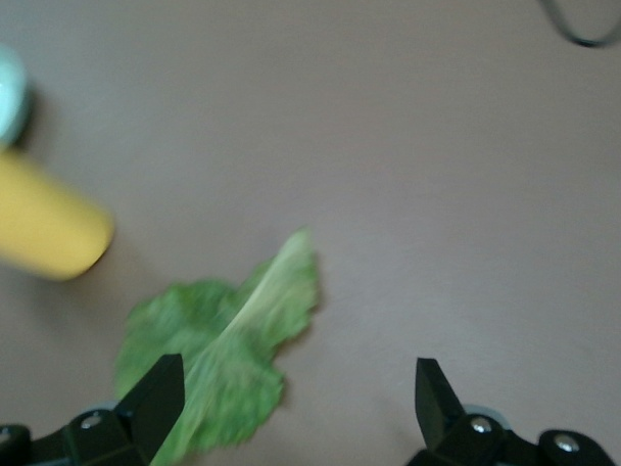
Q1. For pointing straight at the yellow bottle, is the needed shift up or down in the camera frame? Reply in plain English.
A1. The answer is up.

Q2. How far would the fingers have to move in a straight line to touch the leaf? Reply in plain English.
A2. Looks like 4 inches.

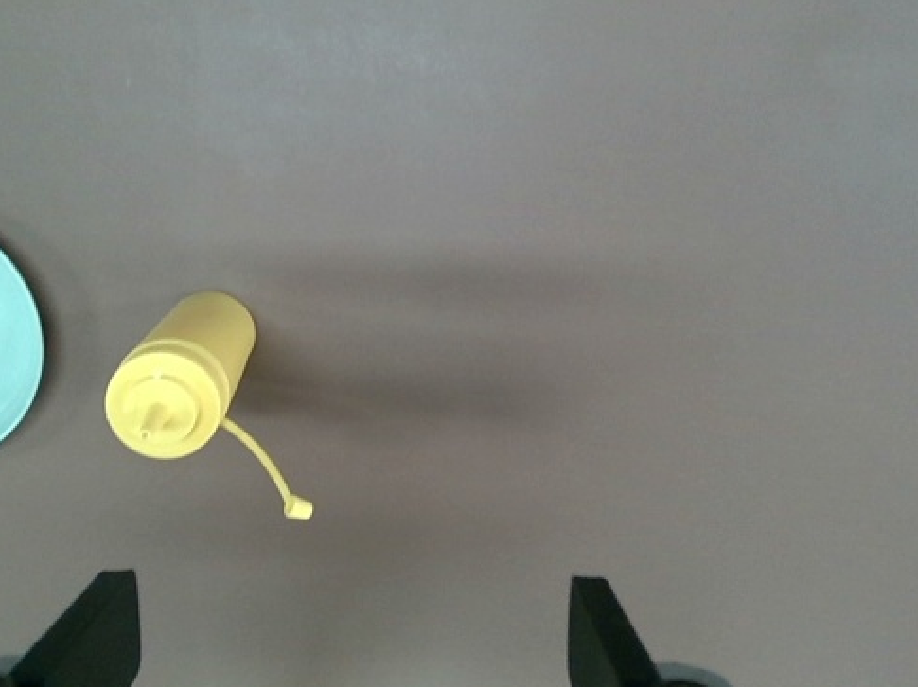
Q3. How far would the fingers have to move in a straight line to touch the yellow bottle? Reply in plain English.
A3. Looks like 10 inches.

